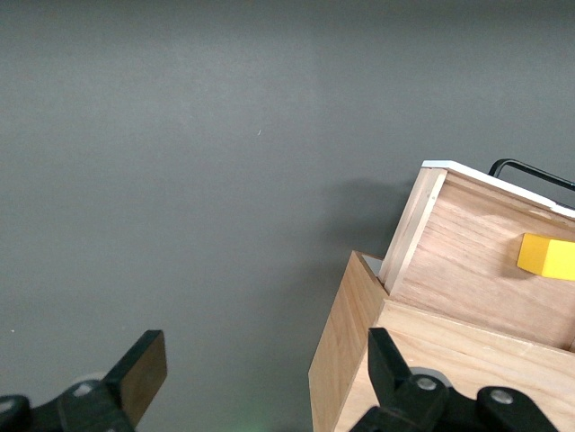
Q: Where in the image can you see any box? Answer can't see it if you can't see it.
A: (347, 352)
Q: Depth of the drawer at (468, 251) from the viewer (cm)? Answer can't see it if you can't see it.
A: 48.7 centimetres
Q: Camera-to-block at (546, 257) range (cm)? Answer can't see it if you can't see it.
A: 44.3 centimetres
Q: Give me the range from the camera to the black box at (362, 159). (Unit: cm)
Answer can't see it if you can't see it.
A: can't see it
